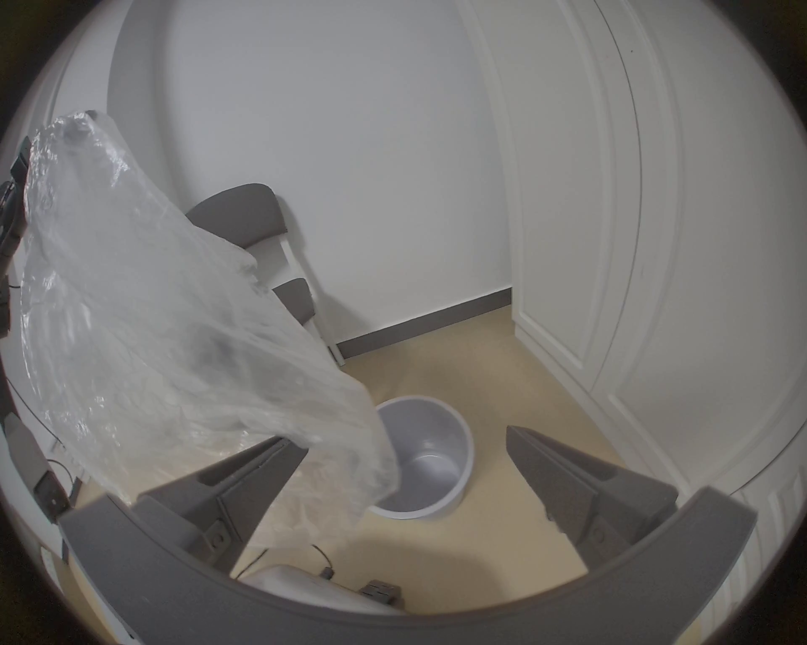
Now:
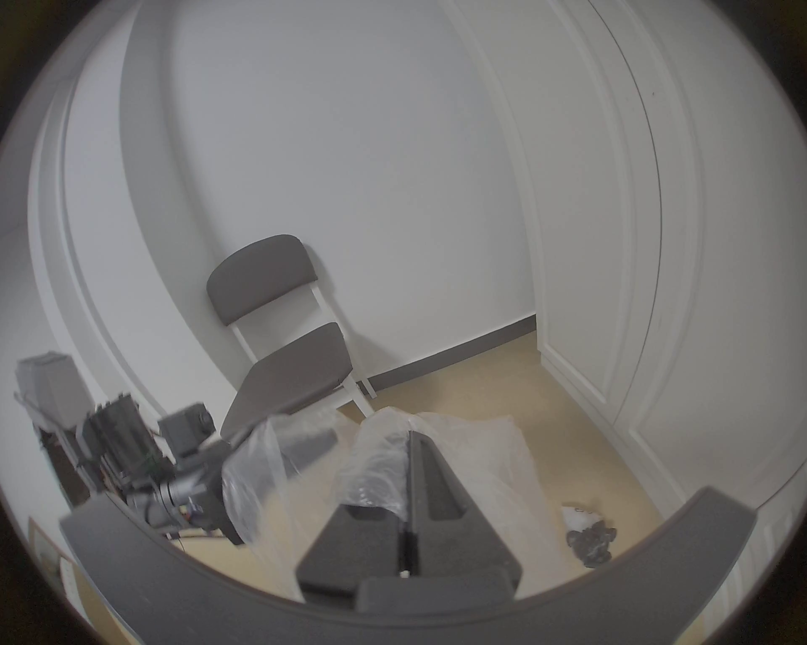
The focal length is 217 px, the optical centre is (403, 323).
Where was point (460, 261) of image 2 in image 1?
[438, 224]
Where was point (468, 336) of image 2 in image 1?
[442, 305]
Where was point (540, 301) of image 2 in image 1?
[517, 265]
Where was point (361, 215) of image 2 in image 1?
[339, 168]
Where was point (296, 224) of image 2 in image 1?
[271, 174]
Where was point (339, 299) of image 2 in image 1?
[309, 255]
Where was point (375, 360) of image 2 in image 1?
[345, 324]
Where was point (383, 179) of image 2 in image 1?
[365, 134]
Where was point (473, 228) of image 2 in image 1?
[453, 192]
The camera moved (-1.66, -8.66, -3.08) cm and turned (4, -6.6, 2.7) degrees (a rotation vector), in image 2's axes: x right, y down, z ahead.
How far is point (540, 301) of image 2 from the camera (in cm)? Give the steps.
Same point in image 1: (517, 265)
Lens distortion: too large to triangulate
Depth ≈ 62.6 cm
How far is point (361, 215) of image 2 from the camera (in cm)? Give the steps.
Same point in image 1: (339, 168)
Lens distortion: too large to triangulate
Depth ≈ 68.5 cm
